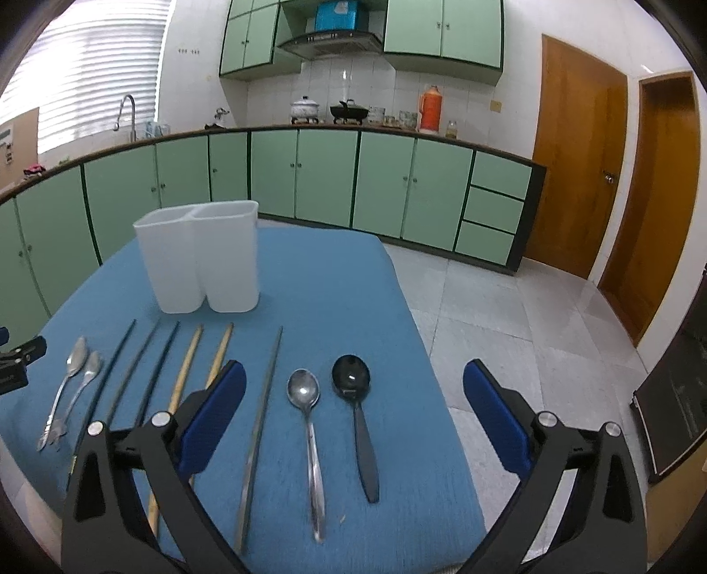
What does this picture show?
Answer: It shows a robot gripper above a table of utensils in a kitchen.
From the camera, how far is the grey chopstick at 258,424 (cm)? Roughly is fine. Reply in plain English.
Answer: The grey chopstick at 258,424 sits about 19 centimetres away.
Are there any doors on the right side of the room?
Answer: Yes, wooden ones.
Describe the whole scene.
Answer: A blue-topped table stands in a tiled kitchen, with spoons, thin sticks and a white two-part holder laid out on it. Behind it are green cabinets with a dark counter holding pots and a red flask, and wooden doors are on the right. Dark gripper fingers with blue pads reach in from the bottom of the view.
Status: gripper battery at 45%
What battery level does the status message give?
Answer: 45%
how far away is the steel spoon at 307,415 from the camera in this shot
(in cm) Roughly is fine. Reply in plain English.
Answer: Approximately 20 centimetres.
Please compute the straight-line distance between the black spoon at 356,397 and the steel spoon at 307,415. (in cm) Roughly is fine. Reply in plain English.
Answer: They're about 5 centimetres apart.
